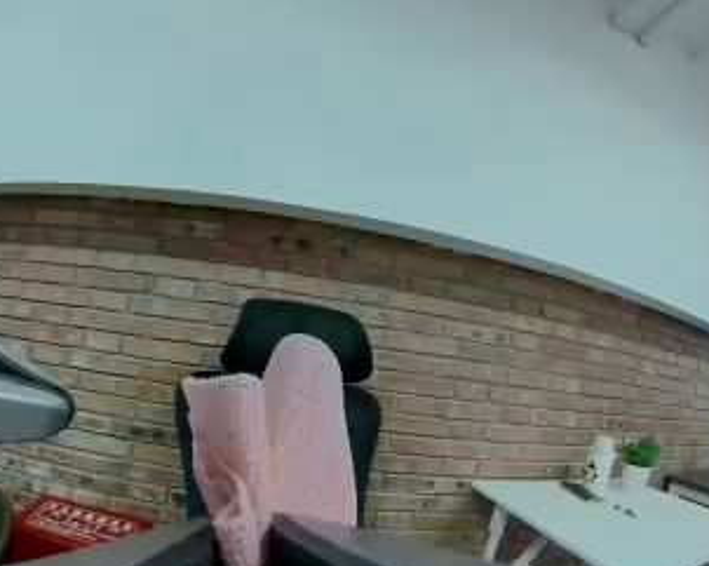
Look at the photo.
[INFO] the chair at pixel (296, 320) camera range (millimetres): 868
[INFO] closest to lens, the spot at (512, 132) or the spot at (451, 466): spot at (451, 466)
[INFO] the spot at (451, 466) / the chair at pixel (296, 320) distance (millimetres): 745
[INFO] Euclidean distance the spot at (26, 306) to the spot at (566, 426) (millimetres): 1999
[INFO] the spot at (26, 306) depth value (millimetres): 813
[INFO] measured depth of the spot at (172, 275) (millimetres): 977
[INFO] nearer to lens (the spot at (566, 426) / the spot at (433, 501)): spot at (433, 501)
